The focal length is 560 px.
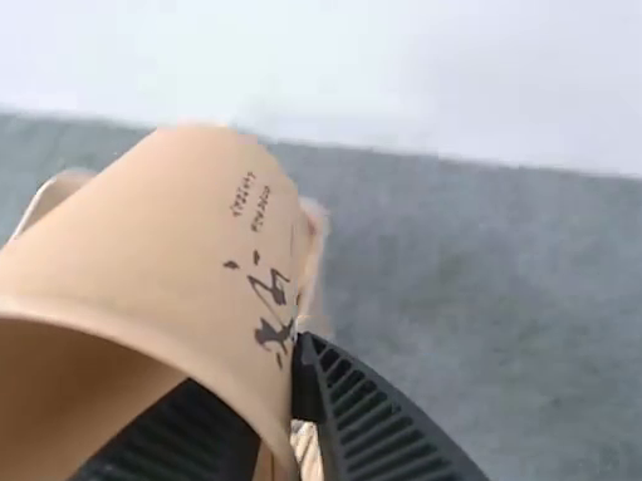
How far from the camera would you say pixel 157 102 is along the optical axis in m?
0.52

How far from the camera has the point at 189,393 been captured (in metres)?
0.10

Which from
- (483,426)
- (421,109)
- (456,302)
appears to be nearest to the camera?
(483,426)

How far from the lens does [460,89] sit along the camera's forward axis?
0.46 meters

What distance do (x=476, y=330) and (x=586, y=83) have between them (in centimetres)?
20.8

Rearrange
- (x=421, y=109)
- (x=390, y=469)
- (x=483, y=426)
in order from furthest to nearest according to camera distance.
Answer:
(x=421, y=109) > (x=483, y=426) > (x=390, y=469)

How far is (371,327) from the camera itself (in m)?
0.41

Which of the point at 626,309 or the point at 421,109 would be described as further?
the point at 421,109

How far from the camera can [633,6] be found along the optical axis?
1.255ft

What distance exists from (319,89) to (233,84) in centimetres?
7.6

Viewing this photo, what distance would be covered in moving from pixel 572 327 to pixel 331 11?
290mm

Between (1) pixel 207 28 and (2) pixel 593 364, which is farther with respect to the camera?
(1) pixel 207 28

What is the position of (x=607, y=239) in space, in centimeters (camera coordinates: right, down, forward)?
(22.7, -0.1, 44.6)

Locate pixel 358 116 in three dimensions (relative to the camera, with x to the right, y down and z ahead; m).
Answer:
(0.033, -0.108, 0.493)

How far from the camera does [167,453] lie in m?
0.09

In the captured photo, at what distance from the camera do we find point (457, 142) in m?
0.49

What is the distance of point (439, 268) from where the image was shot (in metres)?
0.44

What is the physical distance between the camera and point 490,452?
1.188ft

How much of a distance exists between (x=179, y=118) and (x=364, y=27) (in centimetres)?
20.1

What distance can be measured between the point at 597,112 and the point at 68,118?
476mm

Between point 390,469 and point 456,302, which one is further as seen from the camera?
point 456,302

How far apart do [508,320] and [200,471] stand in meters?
0.36

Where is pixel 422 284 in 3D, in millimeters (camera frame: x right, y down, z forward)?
(78, 34, 433)
